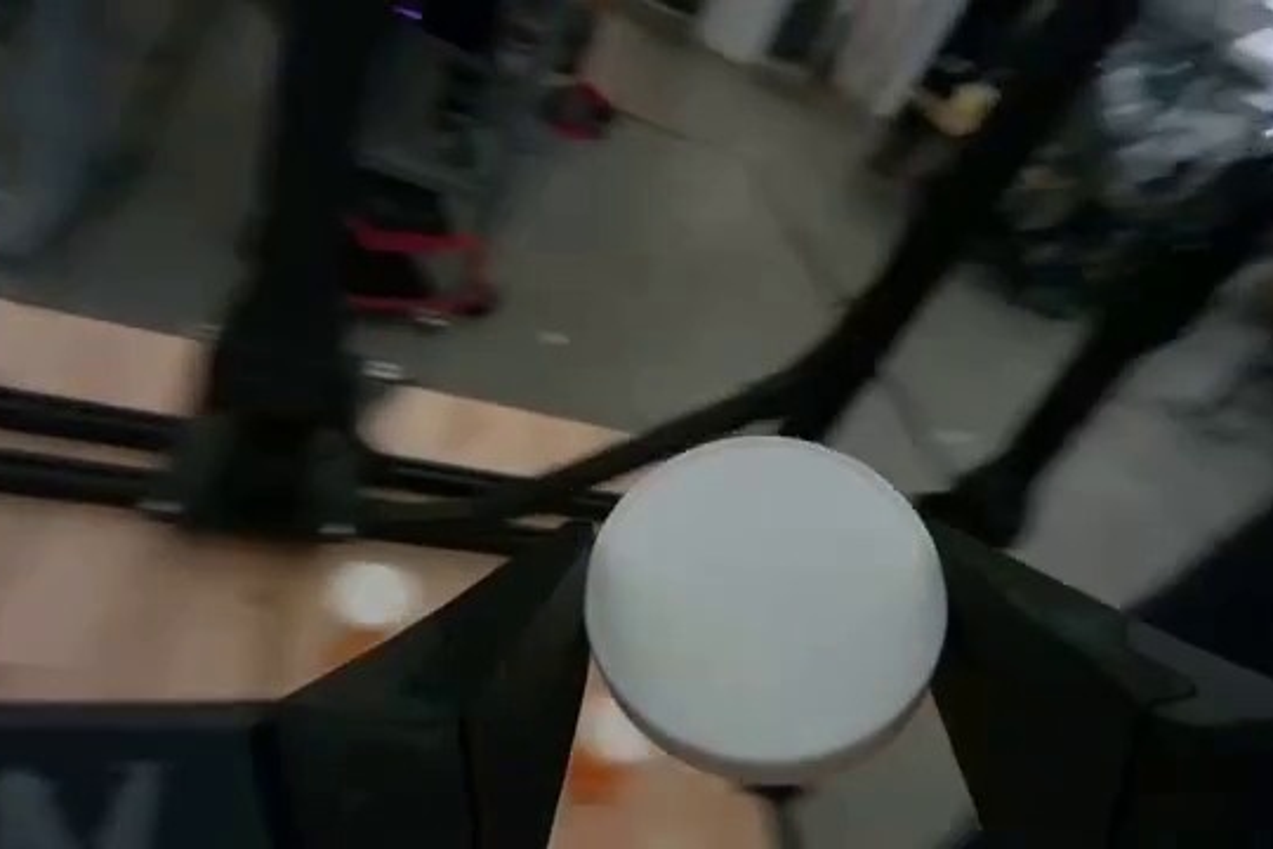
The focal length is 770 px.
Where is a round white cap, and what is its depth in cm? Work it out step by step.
Position in the image: (767, 600)
Endpoints: (613, 694), (918, 519)
Span in the image = √((918 - 613)² + (694 - 519)²) = 352 px
Physical span ≈ 4.6 cm
Distance from the camera = focal length · physical span / span in the image = 770 · 4.6 / 352 = 10.1 cm
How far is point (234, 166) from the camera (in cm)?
229.5
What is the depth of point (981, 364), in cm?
361.3
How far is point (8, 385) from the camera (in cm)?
50.7
